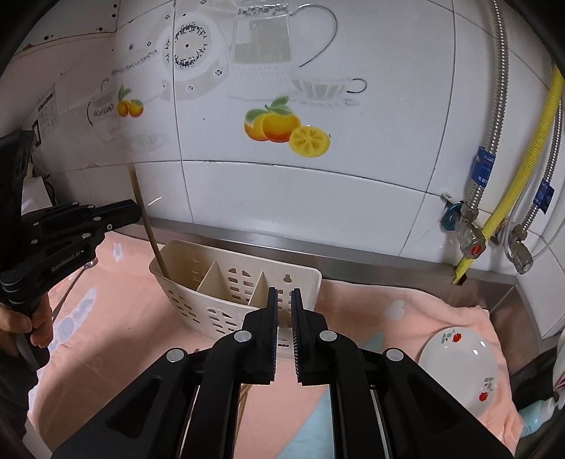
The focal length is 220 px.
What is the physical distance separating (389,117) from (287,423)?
38.6 cm

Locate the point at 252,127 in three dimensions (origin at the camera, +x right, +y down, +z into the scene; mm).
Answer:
(-34, -129, 226)

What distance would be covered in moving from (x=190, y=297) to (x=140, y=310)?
0.20 meters

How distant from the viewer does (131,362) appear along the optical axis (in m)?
0.24

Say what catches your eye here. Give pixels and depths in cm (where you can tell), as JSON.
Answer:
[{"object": "white flowered bowl", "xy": [459, 367]}, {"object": "white slotted utensil holder", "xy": [226, 304], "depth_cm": 20.0}]

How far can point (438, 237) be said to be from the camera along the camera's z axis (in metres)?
0.26

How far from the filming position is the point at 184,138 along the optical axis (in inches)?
9.75

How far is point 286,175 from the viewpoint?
0.843 feet

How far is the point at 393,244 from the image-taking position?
284mm

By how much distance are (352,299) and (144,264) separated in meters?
0.38

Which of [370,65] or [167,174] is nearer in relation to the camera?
[370,65]

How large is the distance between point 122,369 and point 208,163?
34.9 centimetres

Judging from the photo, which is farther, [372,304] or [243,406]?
[372,304]

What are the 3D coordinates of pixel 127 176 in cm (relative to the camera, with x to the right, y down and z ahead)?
(-27.6, -11.3, 30.5)

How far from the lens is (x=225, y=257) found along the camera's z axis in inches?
10.19

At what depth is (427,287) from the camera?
0.937 ft

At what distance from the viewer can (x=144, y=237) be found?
34.7 centimetres

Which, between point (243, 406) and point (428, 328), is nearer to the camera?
point (243, 406)
